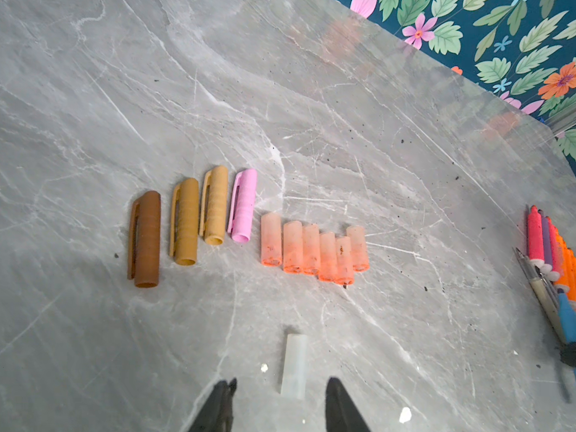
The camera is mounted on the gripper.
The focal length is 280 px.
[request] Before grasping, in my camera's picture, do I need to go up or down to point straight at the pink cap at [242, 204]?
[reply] Up
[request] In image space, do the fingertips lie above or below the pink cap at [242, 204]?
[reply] Below
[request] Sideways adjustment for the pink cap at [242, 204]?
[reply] Left: 31 millimeters
